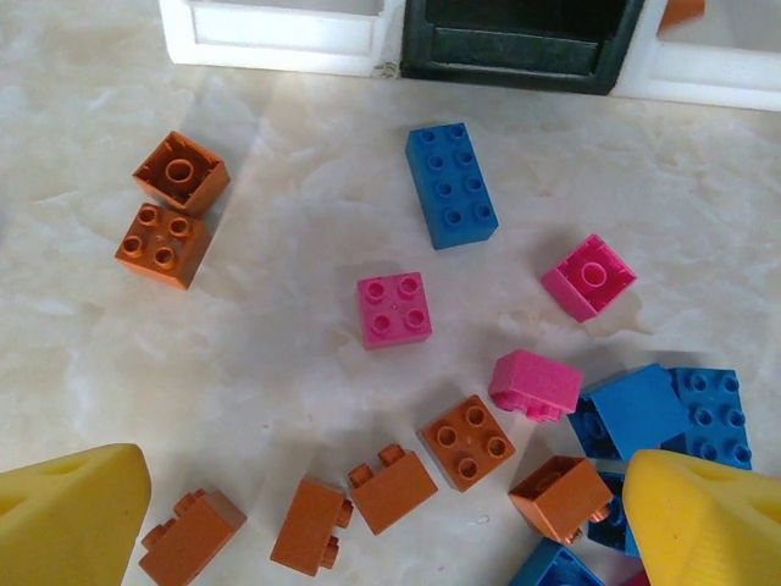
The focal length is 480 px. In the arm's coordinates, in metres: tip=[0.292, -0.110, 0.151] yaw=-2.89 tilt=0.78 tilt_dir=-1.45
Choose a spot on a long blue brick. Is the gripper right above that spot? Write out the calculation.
Long blue brick: pixel (450, 183)
Spot straight below the gripper: (345, 461)
Gap right in the image ≈ 0.047 m
Gap up in the image ≈ 0.136 m
Image right, in the arm's axes = (cos(yaw), sin(yaw)) = (cos(-2.89), sin(-2.89)) = (-0.969, -0.249)
Image up, in the arm's axes = (-sin(yaw), cos(yaw)) = (0.249, -0.969)
Move = gap right × image right + gap up × image up = 0.047 × (-0.969, -0.249) + 0.136 × (0.249, -0.969) = (-0.012, -0.143) m
Target = tip + move = (0.292, -0.110) + (-0.012, -0.143) = (0.280, -0.253) m
Distance to move = √((-0.012)² + (-0.143)²) = 0.144 m
Lined up (within 0.02 m)? 0.144 ≥ 0.02, so no
